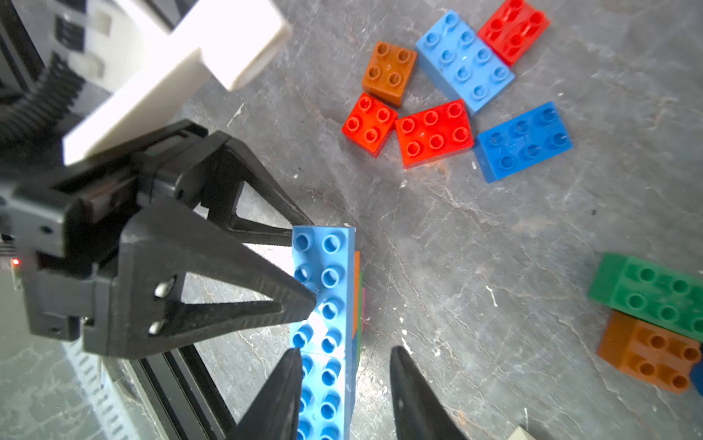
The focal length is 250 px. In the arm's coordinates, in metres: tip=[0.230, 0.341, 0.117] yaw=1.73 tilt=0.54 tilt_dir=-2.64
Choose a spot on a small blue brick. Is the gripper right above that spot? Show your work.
Small blue brick: pixel (323, 246)
Spot straight below the gripper: (372, 292)
Gap right in the image ≈ -0.018 m
Gap up in the image ≈ 0.039 m
Image right, in the arm's axes = (cos(yaw), sin(yaw)) = (cos(1.73), sin(1.73)) = (-0.159, 0.987)
Image up, in the arm's axes = (-sin(yaw), cos(yaw)) = (-0.987, -0.159)
Move = gap right × image right + gap up × image up = -0.018 × (-0.159, 0.987) + 0.039 × (-0.987, -0.159) = (-0.036, -0.024) m
Target = tip + move = (0.230, 0.341) + (-0.036, -0.024) = (0.194, 0.317) m
Length of the move = √((-0.036)² + (-0.024)²) = 0.043 m
Lined up (within 0.02 m)? 0.043 ≥ 0.02, so no
